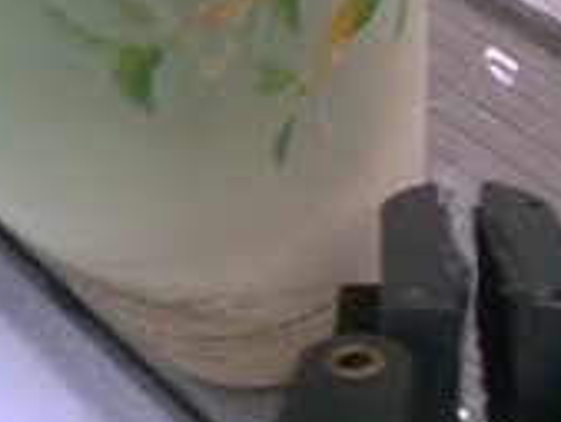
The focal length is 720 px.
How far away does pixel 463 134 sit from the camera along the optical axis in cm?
19.7

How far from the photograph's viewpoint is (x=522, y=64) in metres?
0.204

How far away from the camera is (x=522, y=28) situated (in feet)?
0.686

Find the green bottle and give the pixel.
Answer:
(58, 54)

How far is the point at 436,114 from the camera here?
0.660ft

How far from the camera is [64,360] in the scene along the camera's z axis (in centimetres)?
18.9

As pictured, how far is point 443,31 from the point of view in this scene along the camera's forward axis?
0.702ft

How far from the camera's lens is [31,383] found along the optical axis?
18.8cm

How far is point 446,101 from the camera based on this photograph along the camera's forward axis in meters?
0.202
